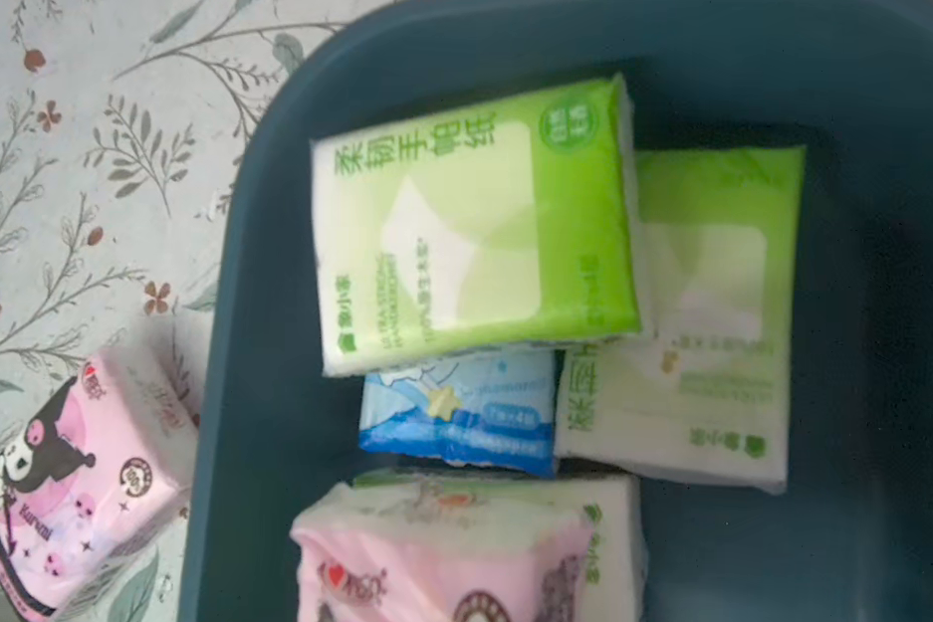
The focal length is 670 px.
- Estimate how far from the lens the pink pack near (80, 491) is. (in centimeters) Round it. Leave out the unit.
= 20
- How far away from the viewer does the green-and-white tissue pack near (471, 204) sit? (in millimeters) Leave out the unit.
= 141
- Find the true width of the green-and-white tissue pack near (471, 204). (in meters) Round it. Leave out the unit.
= 0.05
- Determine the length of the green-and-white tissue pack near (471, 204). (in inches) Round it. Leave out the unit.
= 3
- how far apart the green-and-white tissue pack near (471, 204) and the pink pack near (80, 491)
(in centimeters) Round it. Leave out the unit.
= 16
